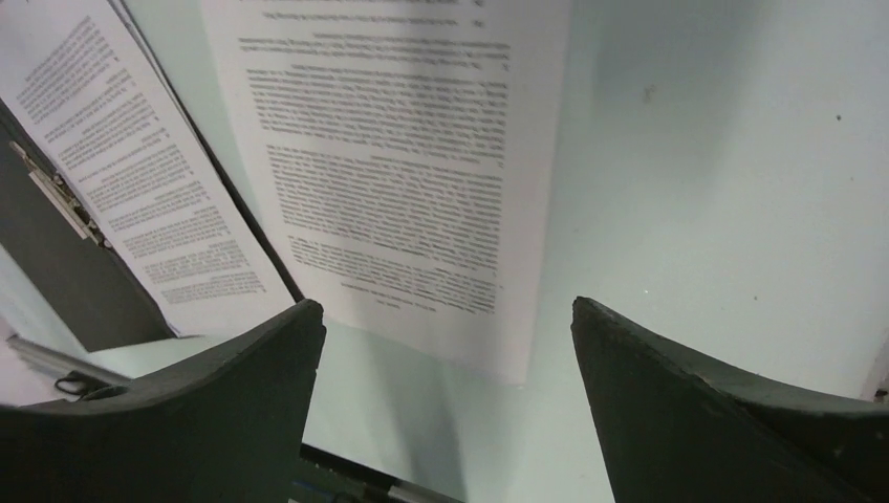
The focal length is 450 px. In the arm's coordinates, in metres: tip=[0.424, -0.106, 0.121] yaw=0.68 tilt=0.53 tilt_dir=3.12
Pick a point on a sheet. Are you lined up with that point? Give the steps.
Sheet: at (390, 94)
Where the gripper would land: (530, 190)
Error right in the picture ≈ -0.078 m
Error up in the picture ≈ 0.041 m
Picture right, in the arm's axes = (cos(yaw), sin(yaw)) = (cos(0.68), sin(0.68)) = (0.778, 0.629)
Picture up, in the arm's axes = (-sin(yaw), cos(yaw)) = (-0.629, 0.778)
Move = error right × picture right + error up × picture up = -0.078 × (0.778, 0.629) + 0.041 × (-0.629, 0.778) = (-0.086, -0.017) m
Goal = tip + move = (0.424, -0.106) + (-0.086, -0.017) = (0.338, -0.123) m
Distance to move = √((-0.086)² + (-0.017)²) = 0.088 m
Lined up (within 0.02 m)? 0.088 ≥ 0.02, so no
